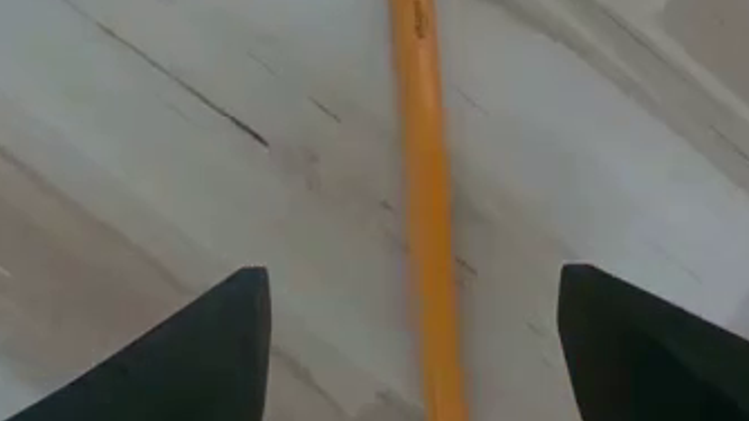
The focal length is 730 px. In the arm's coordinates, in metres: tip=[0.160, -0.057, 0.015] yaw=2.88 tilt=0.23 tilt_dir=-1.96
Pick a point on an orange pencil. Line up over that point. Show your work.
Orange pencil: pixel (415, 184)
Going straight down, the gripper lands at: (397, 232)
Gap right in the image ≈ 0.003 m
Gap up in the image ≈ 0.010 m
Image right, in the arm's axes = (cos(yaw), sin(yaw)) = (cos(2.88), sin(2.88)) = (-0.966, 0.259)
Image up, in the arm's axes = (-sin(yaw), cos(yaw)) = (-0.259, -0.966)
Move = gap right × image right + gap up × image up = 0.003 × (-0.966, 0.259) + 0.010 × (-0.259, -0.966) = (-0.005, -0.009) m
Target = tip + move = (0.160, -0.057) + (-0.005, -0.009) = (0.155, -0.066) m
Distance to move = √((-0.005)² + (-0.009)²) = 0.010 m
Already lined up (within 0.02 m)? 0.010 < 0.02, so yes
